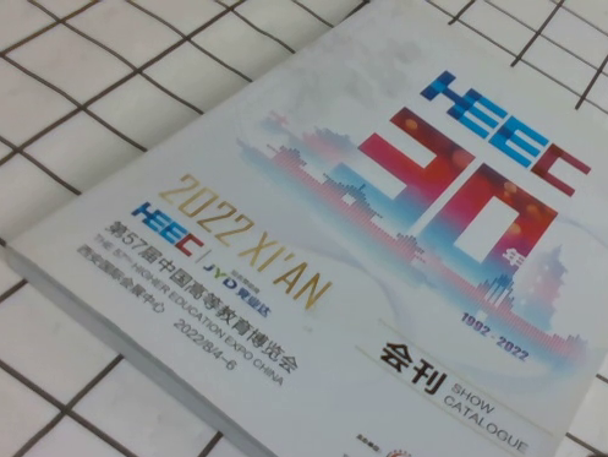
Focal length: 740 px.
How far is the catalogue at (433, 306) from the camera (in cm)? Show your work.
Real span ≈ 21.0 cm
Edges: (170, 139), (581, 401)
Span in pixels = sqrt((581 - 170)^2 + (401 - 139)^2) = 487 px
Depth = focal length * real span / span in pixels = 740 * 21.0 / 487 = 31.9 cm
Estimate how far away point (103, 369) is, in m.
0.277
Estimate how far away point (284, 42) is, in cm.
41.6
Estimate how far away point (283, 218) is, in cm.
32.3
